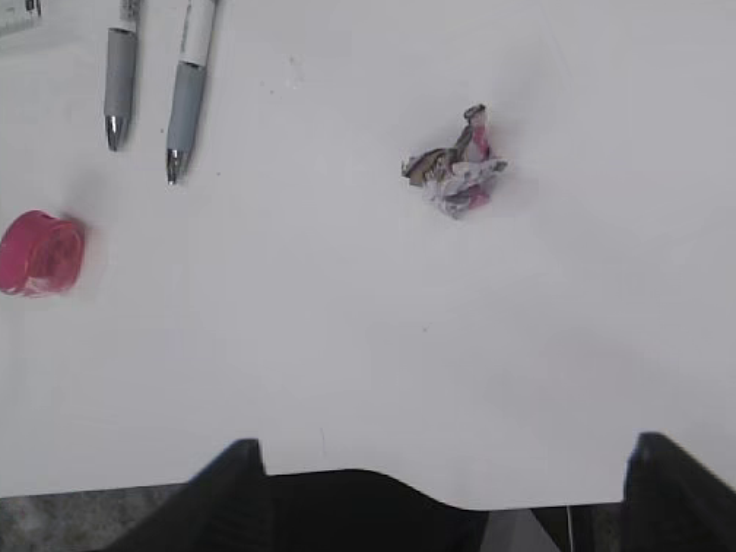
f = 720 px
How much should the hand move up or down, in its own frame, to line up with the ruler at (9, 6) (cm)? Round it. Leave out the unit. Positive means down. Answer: -6
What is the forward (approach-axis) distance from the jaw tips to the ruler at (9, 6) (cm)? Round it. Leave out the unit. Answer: 28
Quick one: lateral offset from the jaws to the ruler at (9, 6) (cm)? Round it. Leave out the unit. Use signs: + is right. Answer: -20
